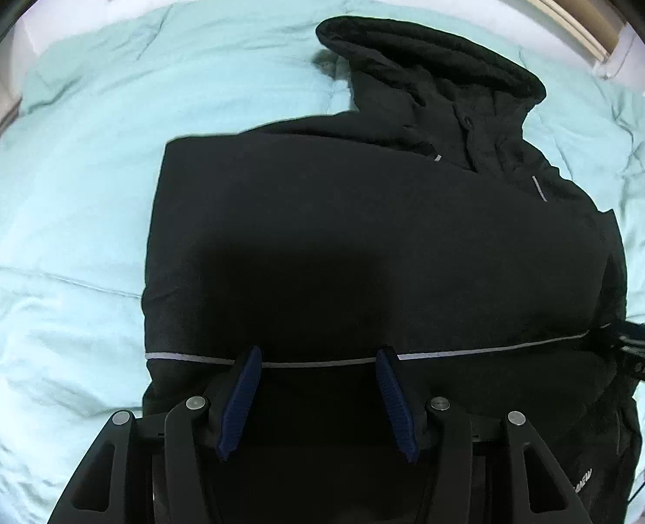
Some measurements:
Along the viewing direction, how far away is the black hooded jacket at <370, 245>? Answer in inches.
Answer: Approx. 5.2 inches
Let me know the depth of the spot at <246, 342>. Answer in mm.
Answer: Approx. 113 millimeters
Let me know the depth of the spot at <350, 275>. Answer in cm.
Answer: Approx. 12.8 centimeters
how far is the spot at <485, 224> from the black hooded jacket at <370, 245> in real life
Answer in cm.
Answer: Approx. 8.1 centimeters
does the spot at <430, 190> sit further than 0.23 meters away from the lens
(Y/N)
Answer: N
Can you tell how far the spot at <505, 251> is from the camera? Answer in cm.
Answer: Approx. 14.5 centimeters
